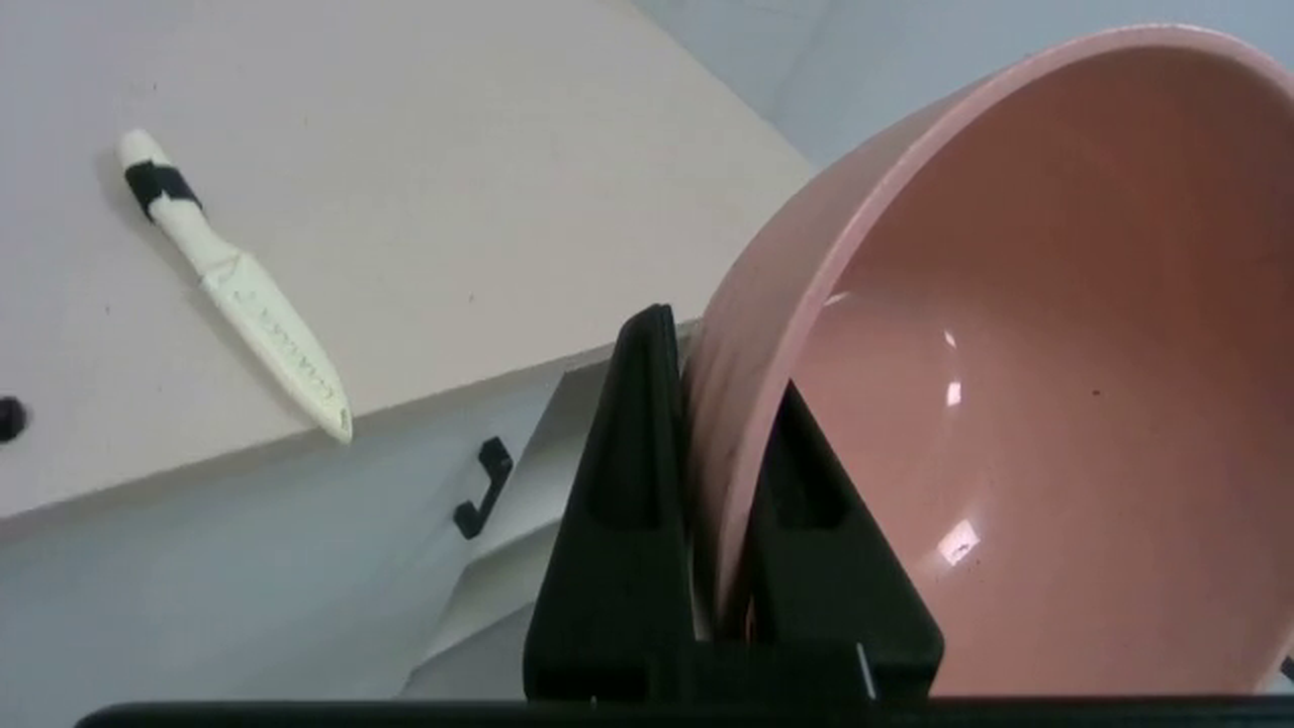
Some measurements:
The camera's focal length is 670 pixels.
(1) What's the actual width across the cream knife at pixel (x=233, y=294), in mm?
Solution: 28 millimetres
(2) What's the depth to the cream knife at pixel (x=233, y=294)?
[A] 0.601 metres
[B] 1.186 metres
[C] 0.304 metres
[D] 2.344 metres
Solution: [C] 0.304 metres
